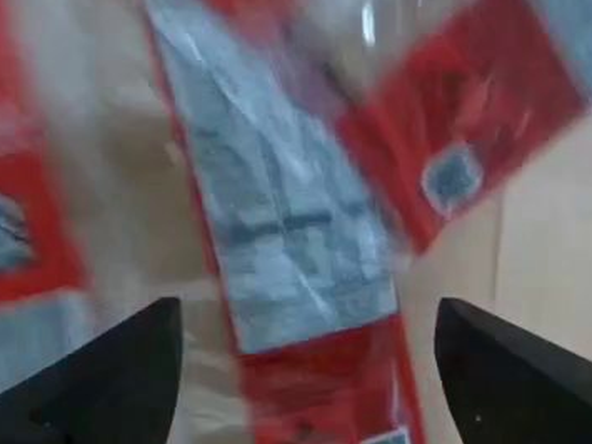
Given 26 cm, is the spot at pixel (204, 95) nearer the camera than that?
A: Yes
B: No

A

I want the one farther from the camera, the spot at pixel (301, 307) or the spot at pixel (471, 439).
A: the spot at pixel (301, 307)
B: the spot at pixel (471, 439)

A

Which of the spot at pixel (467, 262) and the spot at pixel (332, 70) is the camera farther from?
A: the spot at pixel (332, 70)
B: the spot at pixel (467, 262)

B

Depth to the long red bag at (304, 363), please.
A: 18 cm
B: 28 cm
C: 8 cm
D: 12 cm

D

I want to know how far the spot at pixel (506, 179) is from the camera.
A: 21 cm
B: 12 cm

B

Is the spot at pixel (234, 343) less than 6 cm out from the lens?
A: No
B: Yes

A

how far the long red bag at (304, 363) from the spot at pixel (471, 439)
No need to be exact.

4 cm

